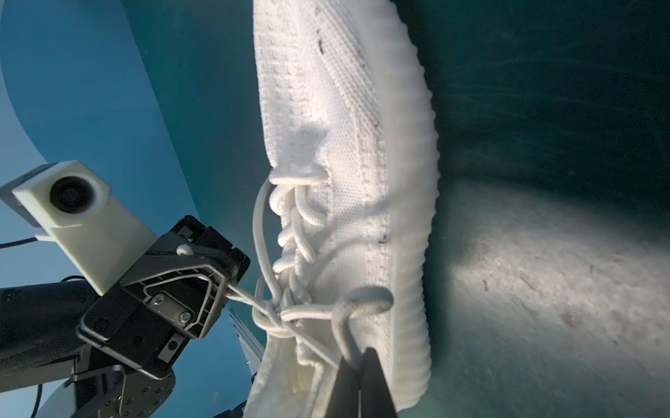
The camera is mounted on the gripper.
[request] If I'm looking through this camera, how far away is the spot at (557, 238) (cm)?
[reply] From the viewpoint of this photo, the spot at (557, 238) is 9.3 cm away.
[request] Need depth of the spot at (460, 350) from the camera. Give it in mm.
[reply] From where the picture was taken, the spot at (460, 350) is about 146 mm away.
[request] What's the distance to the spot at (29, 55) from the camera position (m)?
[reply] In camera coordinates, the spot at (29, 55) has a depth of 0.509 m.
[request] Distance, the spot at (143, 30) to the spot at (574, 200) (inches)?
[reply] A string stretched from the spot at (143, 30) to the spot at (574, 200) would measure 22.5 in.
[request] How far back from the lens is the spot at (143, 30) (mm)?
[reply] In camera coordinates, the spot at (143, 30) has a depth of 446 mm.
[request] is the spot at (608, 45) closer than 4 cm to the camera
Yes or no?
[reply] No.
